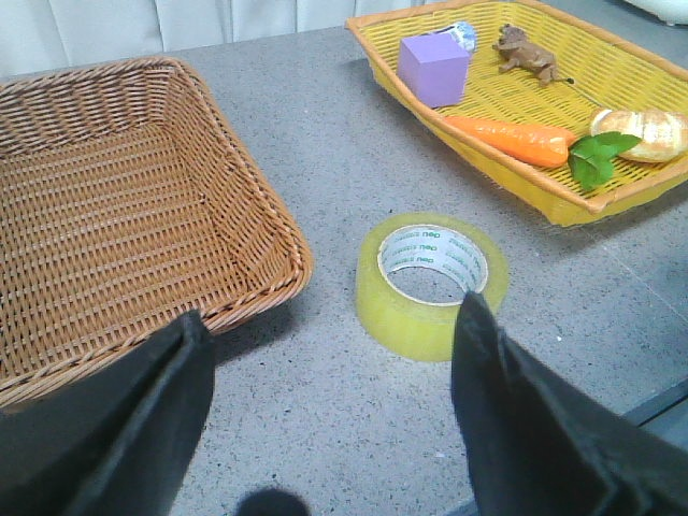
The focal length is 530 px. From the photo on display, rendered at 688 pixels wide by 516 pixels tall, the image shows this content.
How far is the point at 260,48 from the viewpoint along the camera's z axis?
72.0 centimetres

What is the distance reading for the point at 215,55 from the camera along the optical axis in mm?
697

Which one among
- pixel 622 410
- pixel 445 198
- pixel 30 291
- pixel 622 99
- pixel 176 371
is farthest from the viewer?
pixel 622 99

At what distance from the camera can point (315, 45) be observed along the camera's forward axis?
73.4 cm

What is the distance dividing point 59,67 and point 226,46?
20.6 centimetres

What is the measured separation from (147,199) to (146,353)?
0.409 m

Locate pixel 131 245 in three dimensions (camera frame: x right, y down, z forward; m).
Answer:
(-0.174, 0.009, 0.433)

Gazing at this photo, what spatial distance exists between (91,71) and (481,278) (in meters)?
0.412

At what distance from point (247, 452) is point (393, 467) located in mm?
91

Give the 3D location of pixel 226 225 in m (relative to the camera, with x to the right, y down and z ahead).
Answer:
(-0.099, -0.007, 0.438)

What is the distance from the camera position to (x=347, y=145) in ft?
1.868

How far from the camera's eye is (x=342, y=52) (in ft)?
2.379

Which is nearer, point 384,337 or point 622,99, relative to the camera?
point 384,337

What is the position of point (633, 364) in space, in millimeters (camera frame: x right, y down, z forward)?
(212, 96, 390)

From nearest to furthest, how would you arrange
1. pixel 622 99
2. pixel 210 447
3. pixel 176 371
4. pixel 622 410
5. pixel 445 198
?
pixel 176 371, pixel 210 447, pixel 622 410, pixel 445 198, pixel 622 99

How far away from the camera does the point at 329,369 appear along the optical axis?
1.231ft

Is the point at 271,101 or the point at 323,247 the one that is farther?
the point at 271,101

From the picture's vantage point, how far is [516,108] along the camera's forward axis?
62.8 centimetres

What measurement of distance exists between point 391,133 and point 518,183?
0.581 ft

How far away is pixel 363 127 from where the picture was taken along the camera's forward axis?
23.46 inches

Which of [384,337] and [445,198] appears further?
[445,198]

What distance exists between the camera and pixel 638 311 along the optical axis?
16.81 inches

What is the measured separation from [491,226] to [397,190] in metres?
0.096
